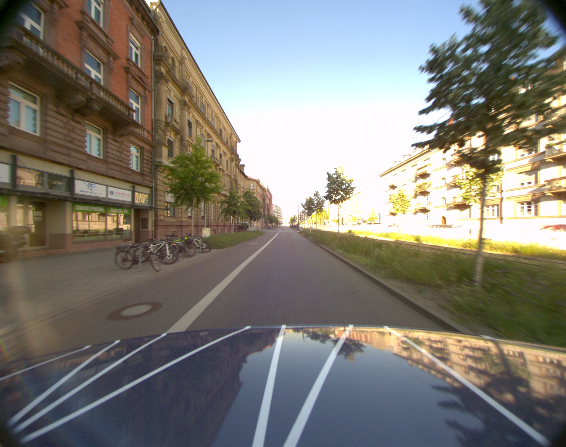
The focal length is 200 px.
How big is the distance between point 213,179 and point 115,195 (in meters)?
5.85

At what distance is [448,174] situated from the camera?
102 ft

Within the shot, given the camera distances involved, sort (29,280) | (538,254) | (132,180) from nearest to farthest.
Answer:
1. (29,280)
2. (538,254)
3. (132,180)

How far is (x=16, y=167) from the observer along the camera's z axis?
7.82 m

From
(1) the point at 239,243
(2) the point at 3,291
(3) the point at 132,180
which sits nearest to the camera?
(2) the point at 3,291

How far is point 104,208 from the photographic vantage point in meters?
11.6

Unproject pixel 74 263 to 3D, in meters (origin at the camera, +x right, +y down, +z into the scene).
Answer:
(-8.31, 1.51, 7.89)

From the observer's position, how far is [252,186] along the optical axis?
63.3 m

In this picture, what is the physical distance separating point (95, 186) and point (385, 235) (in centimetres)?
2635

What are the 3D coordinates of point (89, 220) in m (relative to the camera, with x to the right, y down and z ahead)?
(-13.22, -0.34, 13.50)

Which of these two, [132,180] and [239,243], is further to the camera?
[239,243]

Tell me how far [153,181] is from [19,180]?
25.8ft

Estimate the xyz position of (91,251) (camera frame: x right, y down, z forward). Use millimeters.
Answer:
(-10484, 1401, 10798)

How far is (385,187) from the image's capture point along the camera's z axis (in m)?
51.9

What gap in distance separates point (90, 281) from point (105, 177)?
8.73 m

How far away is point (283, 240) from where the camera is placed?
2011 centimetres

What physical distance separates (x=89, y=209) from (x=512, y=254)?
890 inches

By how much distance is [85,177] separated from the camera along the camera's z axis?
10.5 m

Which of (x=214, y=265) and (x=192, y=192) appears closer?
(x=214, y=265)

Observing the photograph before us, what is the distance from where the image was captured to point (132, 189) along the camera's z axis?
13590mm

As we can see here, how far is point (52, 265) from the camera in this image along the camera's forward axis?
752 cm

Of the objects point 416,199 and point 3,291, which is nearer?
point 3,291

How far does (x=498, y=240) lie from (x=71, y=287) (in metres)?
21.4
